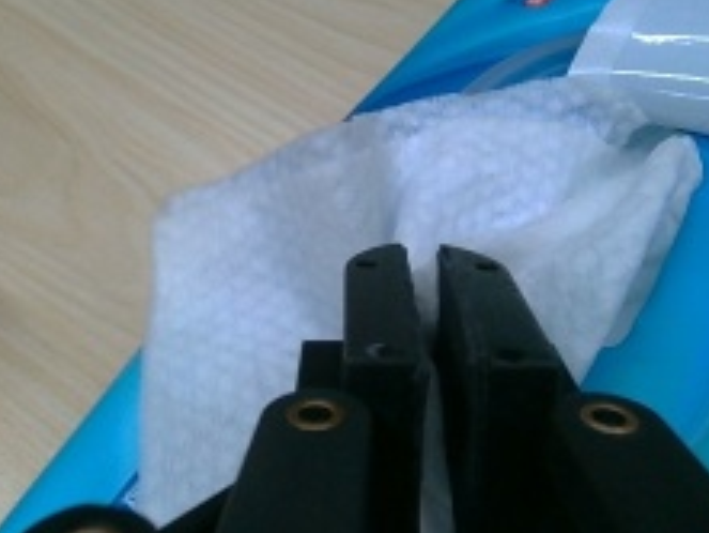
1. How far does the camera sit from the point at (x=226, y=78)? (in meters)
0.238
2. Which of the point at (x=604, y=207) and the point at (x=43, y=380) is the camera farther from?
point at (x=43, y=380)
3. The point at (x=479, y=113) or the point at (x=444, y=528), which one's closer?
point at (x=444, y=528)
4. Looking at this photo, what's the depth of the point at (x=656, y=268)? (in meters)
0.139
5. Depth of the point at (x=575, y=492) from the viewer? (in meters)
0.063
